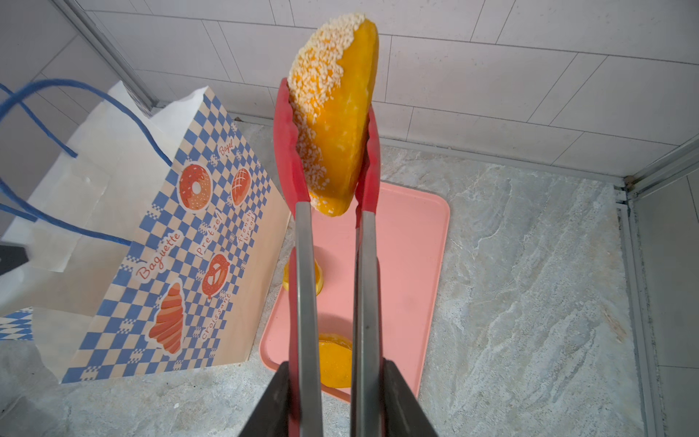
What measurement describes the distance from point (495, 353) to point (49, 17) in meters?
1.04

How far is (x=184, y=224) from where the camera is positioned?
10.04 inches

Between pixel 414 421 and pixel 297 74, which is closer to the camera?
pixel 414 421

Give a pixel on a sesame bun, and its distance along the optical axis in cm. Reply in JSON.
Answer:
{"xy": [337, 125], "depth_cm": 10.6}

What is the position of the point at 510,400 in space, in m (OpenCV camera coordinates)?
(0.267, 0.233, 0.373)

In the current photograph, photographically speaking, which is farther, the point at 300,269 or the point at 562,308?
the point at 562,308

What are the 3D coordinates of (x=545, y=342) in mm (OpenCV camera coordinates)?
(338, 159, 396)

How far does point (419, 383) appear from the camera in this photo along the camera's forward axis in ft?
1.28

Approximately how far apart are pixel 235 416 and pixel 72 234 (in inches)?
13.00

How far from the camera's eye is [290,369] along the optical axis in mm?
80

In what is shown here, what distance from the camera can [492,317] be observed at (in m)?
0.41

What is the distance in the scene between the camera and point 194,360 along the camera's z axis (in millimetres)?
298

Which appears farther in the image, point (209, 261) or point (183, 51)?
point (183, 51)

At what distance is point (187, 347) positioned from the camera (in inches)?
11.14

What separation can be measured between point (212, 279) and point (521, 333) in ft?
1.57

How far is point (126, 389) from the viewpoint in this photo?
430mm

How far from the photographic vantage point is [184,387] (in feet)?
1.39

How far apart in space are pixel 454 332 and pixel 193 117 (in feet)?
1.52
